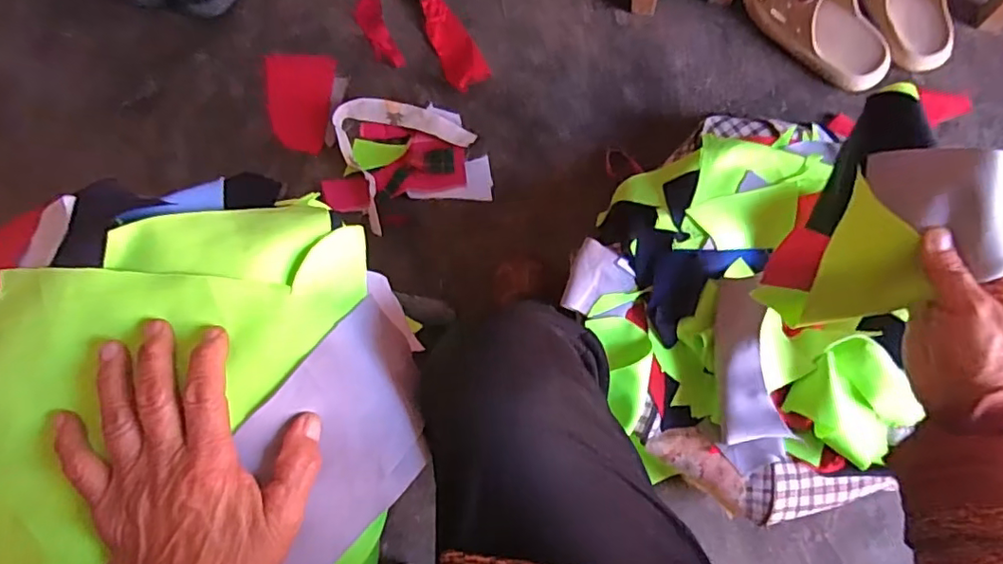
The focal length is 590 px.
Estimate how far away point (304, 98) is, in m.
0.855
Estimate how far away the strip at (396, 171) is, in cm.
82.8
